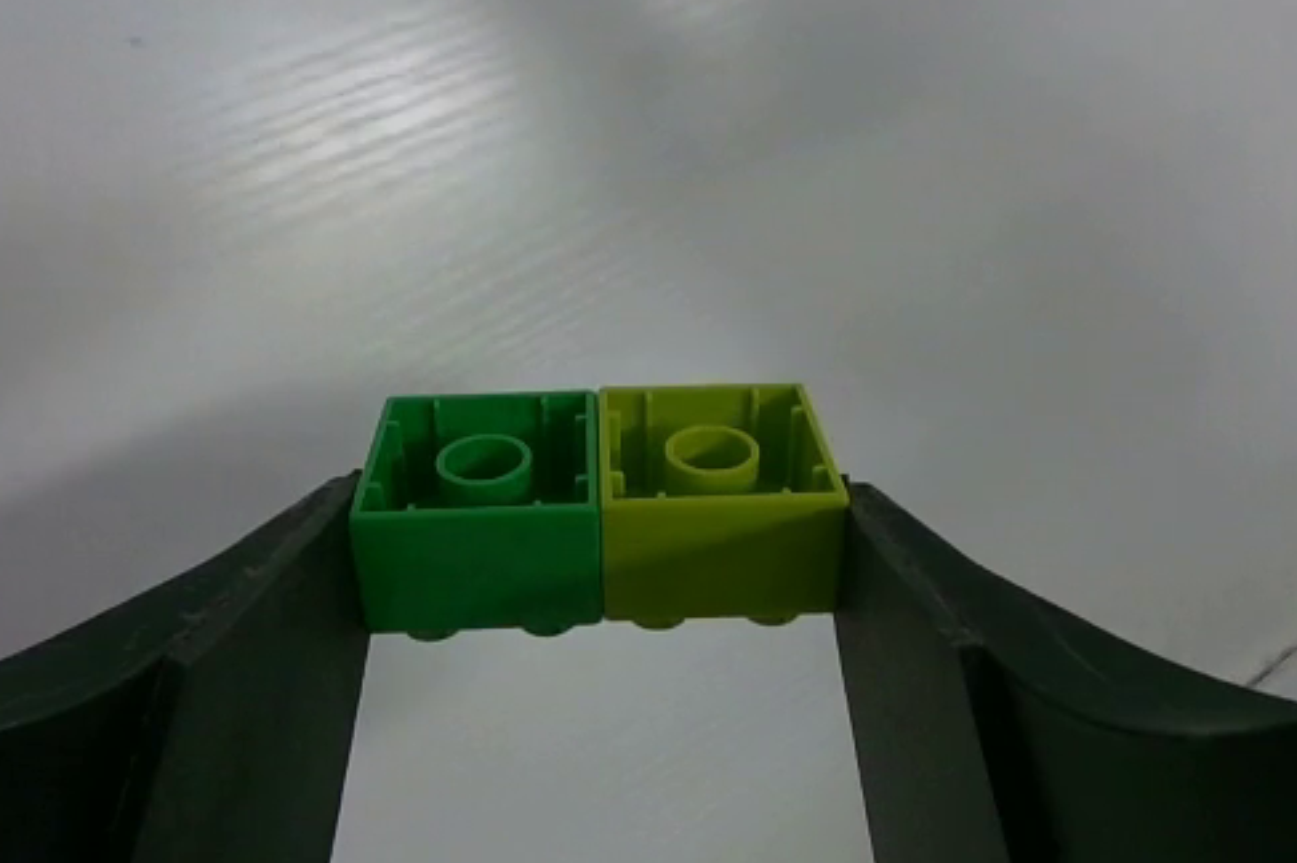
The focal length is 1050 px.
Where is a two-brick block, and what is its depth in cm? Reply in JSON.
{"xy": [549, 512], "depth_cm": 13.1}
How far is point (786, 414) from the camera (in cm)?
15.7
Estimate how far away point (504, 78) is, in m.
0.26
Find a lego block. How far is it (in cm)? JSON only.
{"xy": [723, 486], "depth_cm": 13.9}
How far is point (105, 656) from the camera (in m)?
0.09
